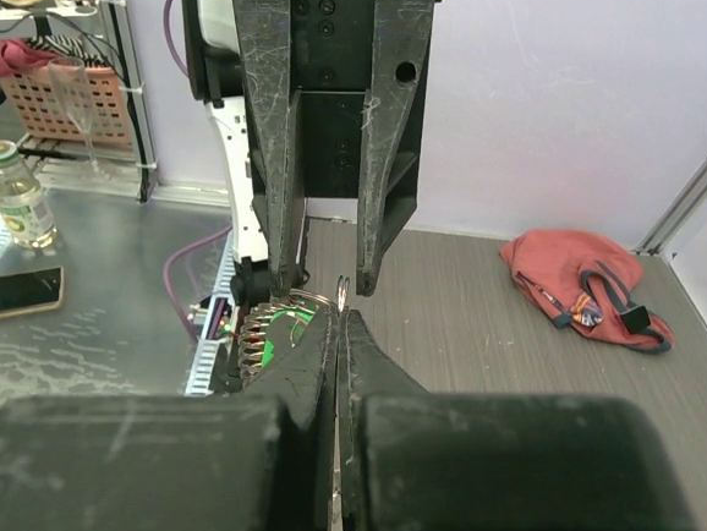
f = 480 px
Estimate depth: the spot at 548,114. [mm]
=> Approximately 805 millimetres.
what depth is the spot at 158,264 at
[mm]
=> Approximately 766 millimetres.
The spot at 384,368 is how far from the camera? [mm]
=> Approximately 94 millimetres.
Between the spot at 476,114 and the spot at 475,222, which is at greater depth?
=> The spot at 475,222.
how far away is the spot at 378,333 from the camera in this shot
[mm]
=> Approximately 733 millimetres.
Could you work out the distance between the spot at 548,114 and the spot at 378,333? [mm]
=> Approximately 465 millimetres.
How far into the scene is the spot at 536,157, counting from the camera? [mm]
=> Approximately 863 millimetres.
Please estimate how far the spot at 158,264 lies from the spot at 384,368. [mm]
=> Approximately 745 millimetres.
